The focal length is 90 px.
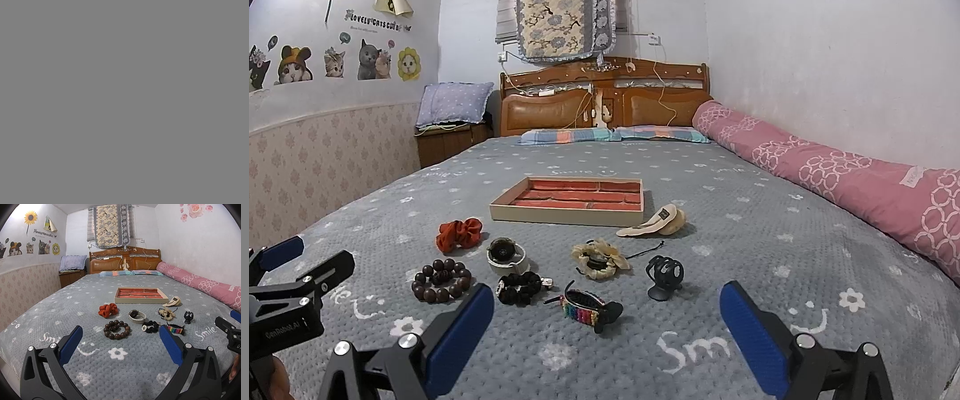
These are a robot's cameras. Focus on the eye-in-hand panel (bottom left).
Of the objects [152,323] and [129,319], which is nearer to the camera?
[152,323]

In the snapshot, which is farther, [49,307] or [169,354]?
[49,307]

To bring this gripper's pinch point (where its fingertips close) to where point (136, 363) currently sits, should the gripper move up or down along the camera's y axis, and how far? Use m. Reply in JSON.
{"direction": "down", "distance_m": 0.123}

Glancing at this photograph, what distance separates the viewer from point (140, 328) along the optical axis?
334mm

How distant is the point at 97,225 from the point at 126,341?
248.0 centimetres

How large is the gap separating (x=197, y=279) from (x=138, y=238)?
1.762 meters

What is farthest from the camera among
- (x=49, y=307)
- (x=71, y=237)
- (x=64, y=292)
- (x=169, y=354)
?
(x=71, y=237)

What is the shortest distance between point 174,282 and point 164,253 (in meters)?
1.160

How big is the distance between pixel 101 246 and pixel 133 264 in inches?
34.36

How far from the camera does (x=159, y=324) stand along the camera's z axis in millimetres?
344

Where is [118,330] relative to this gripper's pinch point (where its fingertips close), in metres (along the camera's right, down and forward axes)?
(-0.007, 0.077, 0.196)

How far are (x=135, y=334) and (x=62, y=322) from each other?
312 mm

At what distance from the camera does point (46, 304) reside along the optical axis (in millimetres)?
518

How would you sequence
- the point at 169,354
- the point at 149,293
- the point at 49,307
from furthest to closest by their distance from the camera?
the point at 149,293
the point at 49,307
the point at 169,354

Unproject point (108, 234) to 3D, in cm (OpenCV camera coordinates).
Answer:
(-27.9, -157.8, 181.7)

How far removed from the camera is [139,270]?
188.4cm

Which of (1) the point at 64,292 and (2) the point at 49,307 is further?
(1) the point at 64,292

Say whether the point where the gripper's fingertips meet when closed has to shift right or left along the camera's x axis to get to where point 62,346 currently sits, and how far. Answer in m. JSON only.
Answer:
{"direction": "left", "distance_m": 0.053}

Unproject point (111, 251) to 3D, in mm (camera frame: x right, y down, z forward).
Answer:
(-222, -1167, 2029)

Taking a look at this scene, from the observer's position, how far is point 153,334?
0.290m

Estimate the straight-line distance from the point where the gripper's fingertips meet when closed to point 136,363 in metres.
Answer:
0.143

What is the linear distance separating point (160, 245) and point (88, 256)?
1857 millimetres

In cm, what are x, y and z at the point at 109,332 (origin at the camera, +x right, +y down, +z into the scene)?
(-4.0, 11.5, 32.2)

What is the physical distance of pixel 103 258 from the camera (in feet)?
6.728

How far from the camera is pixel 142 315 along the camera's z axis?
15.50 inches

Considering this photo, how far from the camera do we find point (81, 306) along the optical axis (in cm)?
51.0

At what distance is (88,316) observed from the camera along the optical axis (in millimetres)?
416
